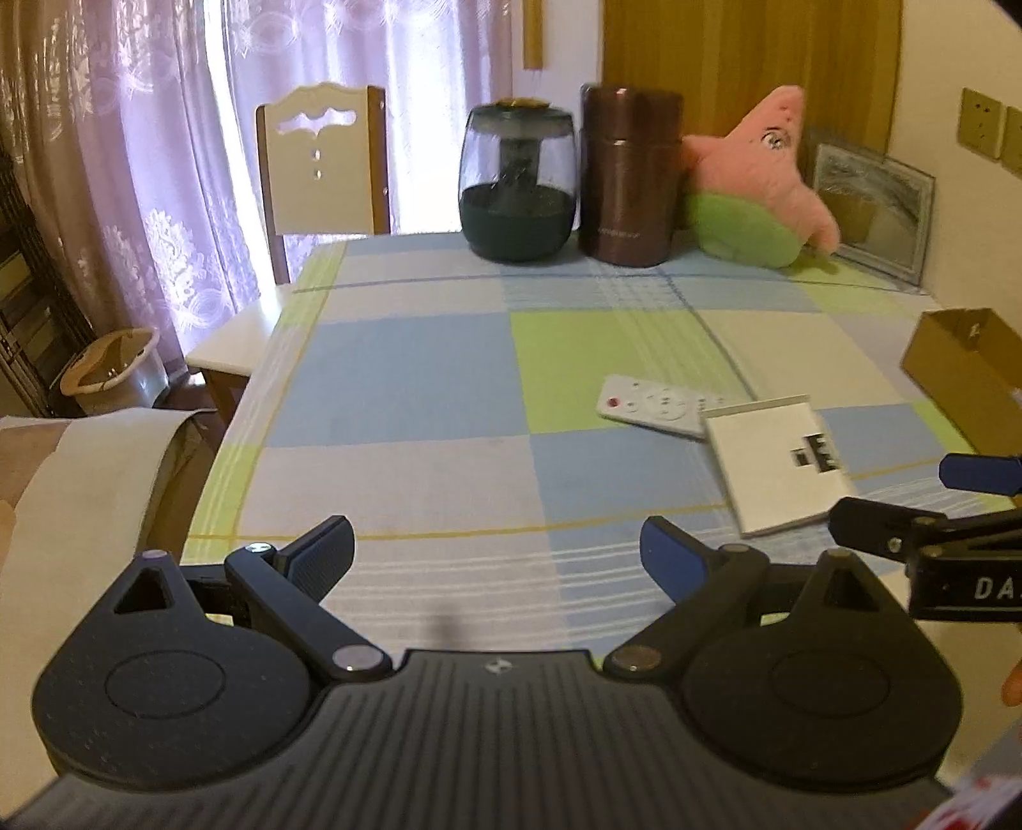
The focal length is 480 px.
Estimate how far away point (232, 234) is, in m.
1.245
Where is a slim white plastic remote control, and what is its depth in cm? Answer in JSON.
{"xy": [655, 405], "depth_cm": 30.2}
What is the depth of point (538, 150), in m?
0.425
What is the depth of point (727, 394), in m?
0.324
